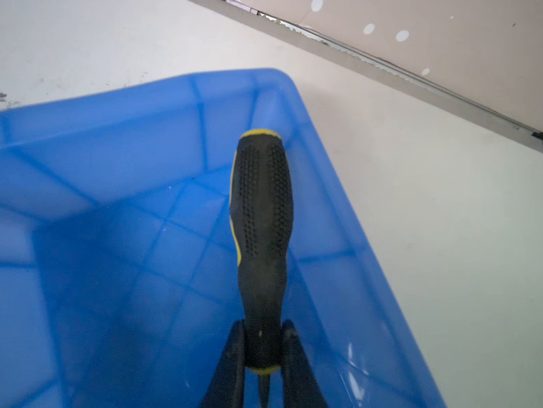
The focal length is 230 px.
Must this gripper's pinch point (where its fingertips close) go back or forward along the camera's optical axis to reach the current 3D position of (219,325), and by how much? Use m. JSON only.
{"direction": "forward", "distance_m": 0.018}

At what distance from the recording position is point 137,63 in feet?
0.472

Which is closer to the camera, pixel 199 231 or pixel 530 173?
pixel 199 231

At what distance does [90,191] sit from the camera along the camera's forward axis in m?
0.097

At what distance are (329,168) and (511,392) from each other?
0.184 metres

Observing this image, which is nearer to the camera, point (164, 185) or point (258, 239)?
point (258, 239)

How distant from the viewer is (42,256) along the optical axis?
3.98 inches

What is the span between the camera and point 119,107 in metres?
0.074

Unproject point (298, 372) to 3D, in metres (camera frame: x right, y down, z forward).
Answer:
(0.007, 0.045, 0.066)

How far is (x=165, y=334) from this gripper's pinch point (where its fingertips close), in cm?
4.8

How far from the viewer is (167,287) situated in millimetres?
112

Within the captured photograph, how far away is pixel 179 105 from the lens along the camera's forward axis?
3.19 inches

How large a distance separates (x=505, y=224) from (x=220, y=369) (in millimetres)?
226

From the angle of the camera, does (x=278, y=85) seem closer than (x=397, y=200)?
Yes

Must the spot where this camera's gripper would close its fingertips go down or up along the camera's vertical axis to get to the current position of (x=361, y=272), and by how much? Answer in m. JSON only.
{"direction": "up", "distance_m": 0.027}

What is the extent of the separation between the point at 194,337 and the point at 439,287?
0.153m

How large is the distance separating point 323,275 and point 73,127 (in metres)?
0.108

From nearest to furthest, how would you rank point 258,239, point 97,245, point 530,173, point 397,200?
1. point 258,239
2. point 97,245
3. point 397,200
4. point 530,173

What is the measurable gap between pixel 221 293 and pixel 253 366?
0.046 metres

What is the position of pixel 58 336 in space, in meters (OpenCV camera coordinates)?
(-0.092, 0.053, 0.096)

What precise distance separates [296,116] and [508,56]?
23.1 centimetres

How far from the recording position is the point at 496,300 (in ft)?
0.530

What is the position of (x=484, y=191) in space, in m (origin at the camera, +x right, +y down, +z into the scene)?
(0.167, -0.010, 0.185)

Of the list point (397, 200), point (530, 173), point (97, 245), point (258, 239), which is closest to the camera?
point (258, 239)

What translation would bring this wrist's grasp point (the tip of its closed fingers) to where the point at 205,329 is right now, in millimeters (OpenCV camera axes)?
(-28, 8, 16)

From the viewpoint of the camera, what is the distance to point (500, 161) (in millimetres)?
197

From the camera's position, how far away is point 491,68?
0.680 feet
